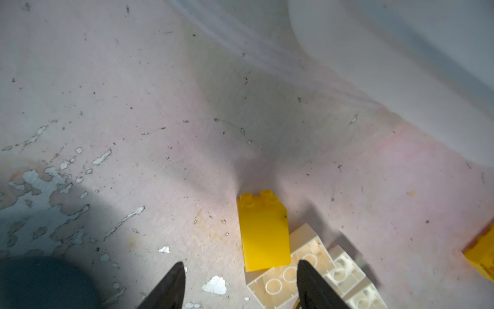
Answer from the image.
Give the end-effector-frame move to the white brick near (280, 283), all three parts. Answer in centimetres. Right 3.2cm, down 4.7cm and forward 2.2cm
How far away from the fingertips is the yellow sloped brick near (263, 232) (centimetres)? Roughly 2.8cm
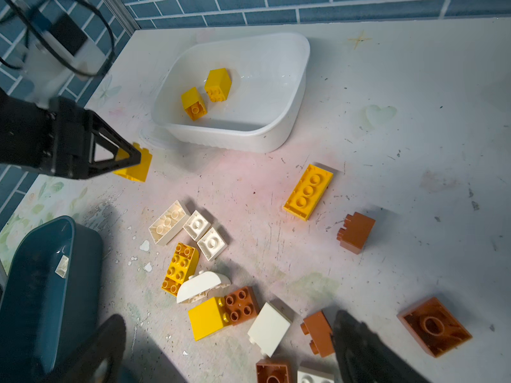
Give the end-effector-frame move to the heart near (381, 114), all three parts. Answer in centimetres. Right 20.6cm, up 5.5cm and forward 23.3cm
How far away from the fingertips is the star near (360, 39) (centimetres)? Roughly 42.2cm
